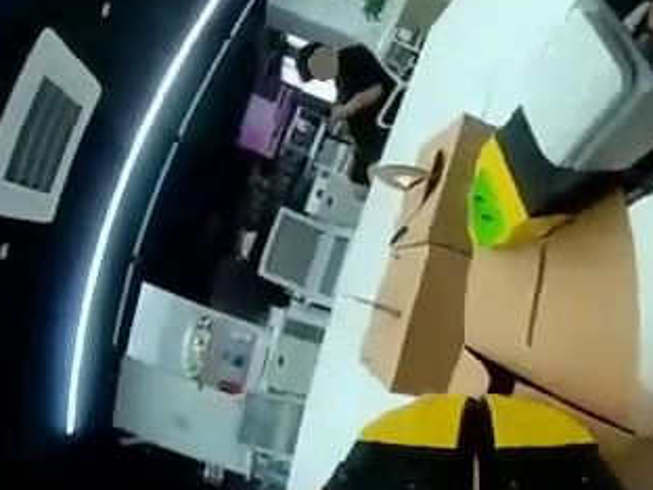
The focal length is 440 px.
> What's the length of the vector from the surface at [384, 139] to the surface at [386, 308]? Answer in meters. No need to be exact.
About 2.3 meters apart.
> What's the length of the vector from the box at [547, 306] to the surface at [122, 252]? Answer in meters. No need to be exact.
About 5.1 meters apart.
> What's the length of the vector from the surface at [314, 30] to the surface at [570, 68]? Answer in meters. No need to be exact.
About 6.5 meters apart.
> What's the length of the vector from the surface at [118, 319] to the surface at [545, 84]? Answer in meters. No need to be exact.
About 5.5 meters apart.
> Depth check: is the surface at [545, 84] in front of the box at [547, 306] from the camera's point of view? Answer yes or no.
yes
